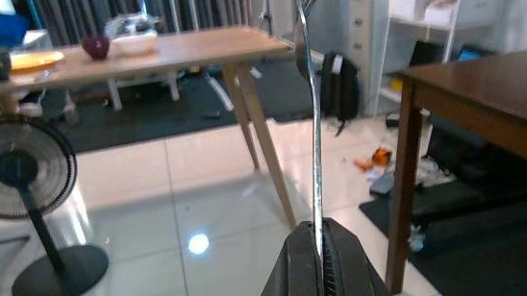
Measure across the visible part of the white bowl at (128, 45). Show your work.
Actual size ≈ 13.4 cm
Edges: (112, 47), (155, 42)
Size in the image = √((155 - 112)² + (47 - 42)²) = 43 px
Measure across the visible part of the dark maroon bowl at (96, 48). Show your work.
Actual size ≈ 7.0 cm
Edges: (84, 49), (109, 47)
Size in the image = √((109 - 84)² + (49 - 47)²) = 25 px
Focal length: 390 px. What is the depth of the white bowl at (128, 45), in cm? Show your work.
Distance from the camera = focal length · actual size / size in the image = 390 · 13.4 / 43 = 121.5 cm
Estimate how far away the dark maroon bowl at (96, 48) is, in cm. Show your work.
Distance from the camera = focal length · actual size / size in the image = 390 · 7.0 / 25 = 109.2 cm
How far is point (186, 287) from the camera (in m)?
1.224
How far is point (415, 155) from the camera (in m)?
0.911
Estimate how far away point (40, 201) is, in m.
1.144
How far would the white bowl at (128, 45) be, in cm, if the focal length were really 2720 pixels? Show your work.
Distance from the camera = focal length · actual size / size in the image = 2720 · 13.4 / 43 = 847.6 cm
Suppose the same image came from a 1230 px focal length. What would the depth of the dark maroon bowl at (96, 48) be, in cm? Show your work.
Distance from the camera = focal length · actual size / size in the image = 1230 · 7.0 / 25 = 344.4 cm
